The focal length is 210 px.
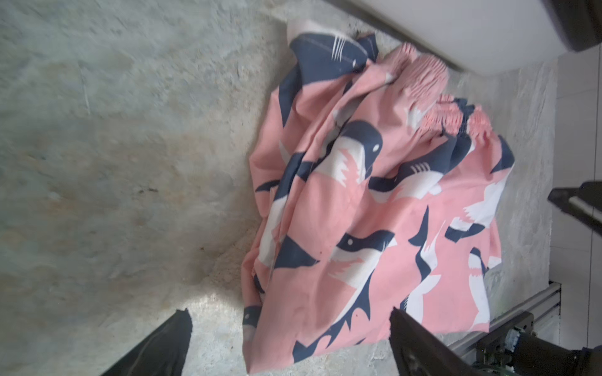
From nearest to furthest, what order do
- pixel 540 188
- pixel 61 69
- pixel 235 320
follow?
1. pixel 61 69
2. pixel 235 320
3. pixel 540 188

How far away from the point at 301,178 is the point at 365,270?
0.214ft

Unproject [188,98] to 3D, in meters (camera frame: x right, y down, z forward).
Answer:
(-0.069, -0.050, 0.128)

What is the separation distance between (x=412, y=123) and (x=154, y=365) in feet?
0.57

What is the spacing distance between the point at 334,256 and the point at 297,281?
0.03m

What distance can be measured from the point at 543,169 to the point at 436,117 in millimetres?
452

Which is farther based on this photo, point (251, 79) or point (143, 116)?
point (251, 79)

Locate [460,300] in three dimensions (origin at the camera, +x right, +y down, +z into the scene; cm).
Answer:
(16.5, 11.0, 22.4)

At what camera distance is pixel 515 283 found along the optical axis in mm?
384

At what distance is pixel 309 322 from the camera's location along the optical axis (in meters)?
0.12

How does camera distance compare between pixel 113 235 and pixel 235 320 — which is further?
pixel 235 320

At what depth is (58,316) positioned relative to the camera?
9.6 cm

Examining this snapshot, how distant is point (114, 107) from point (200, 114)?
4.2 centimetres

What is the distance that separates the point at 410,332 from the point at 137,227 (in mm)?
140

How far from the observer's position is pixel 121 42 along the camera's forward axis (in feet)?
0.37

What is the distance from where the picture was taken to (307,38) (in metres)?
0.14

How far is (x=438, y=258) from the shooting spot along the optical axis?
21.0 cm

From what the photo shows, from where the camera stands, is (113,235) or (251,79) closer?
(113,235)

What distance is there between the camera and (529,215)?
0.41 meters

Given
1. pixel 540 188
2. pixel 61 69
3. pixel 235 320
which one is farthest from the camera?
pixel 540 188

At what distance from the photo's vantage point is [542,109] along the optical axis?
0.43 meters

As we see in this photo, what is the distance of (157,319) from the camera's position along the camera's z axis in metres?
0.12

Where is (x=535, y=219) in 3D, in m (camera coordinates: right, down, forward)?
(0.448, 0.057, 0.426)
